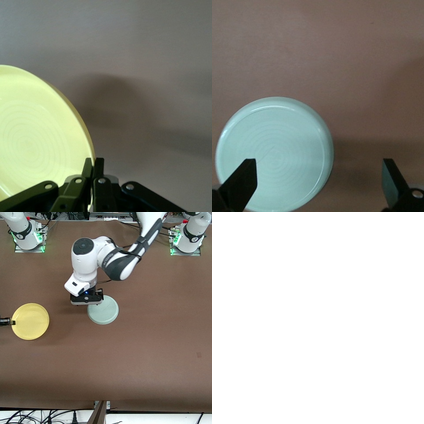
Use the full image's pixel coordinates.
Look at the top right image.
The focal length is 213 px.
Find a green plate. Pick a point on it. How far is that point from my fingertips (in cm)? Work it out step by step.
Where the fingertips would meet: pixel (319, 163), depth ≈ 16.4 cm
Green plate: pixel (274, 152), depth ≈ 31.4 cm
Forward = object depth - fingertip depth = 31.4 - 16.4 = 15.0 cm
Right of the fingertips ≈ -7.6 cm
Down from the fingertips ≈ 4.1 cm
Distance = √(forward² + right² + down²) = √(15.0² + (-7.6)² + 4.1²) = 17.3 cm
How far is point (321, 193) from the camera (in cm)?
34.0
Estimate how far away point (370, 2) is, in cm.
35.5
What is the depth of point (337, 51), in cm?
35.0
